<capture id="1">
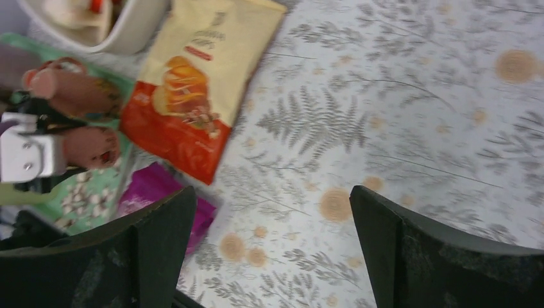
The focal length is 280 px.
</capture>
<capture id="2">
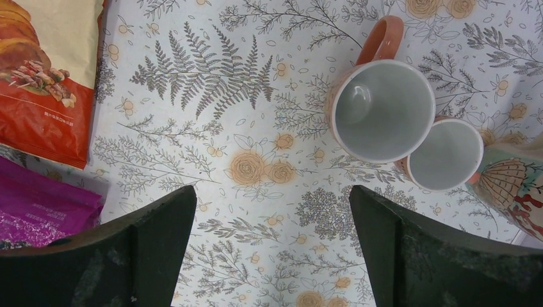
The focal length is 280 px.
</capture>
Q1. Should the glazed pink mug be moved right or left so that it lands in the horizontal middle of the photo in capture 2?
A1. left

